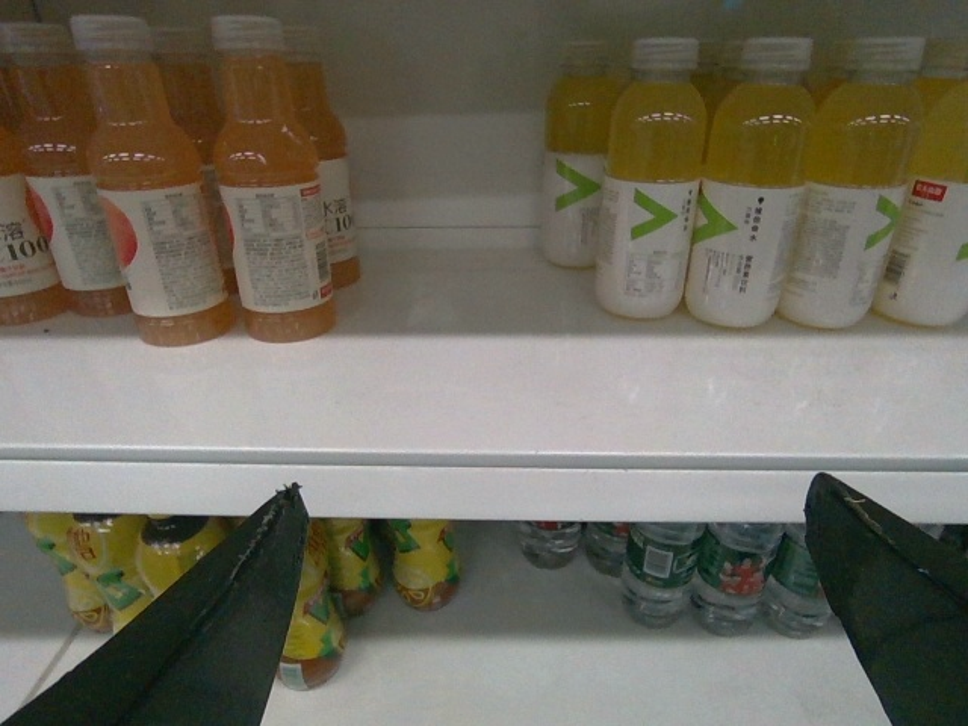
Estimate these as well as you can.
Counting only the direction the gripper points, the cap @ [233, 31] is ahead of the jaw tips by 12.7 inches.
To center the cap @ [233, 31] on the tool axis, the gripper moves 6.1 inches left and 2.6 inches up.
